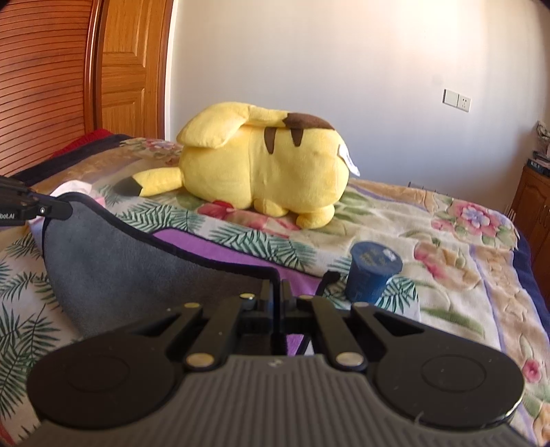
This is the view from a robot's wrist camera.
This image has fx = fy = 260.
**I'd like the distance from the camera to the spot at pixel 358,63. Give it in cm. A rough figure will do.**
It's 114 cm away.

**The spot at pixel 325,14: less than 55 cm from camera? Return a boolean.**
false

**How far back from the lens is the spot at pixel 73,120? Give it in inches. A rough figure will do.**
Roughly 25 in from the viewpoint.

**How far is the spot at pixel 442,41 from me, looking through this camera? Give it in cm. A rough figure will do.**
Approximately 89 cm.

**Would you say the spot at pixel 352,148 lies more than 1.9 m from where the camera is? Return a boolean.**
false

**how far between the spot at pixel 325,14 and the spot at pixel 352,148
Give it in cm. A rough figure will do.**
approx 83 cm

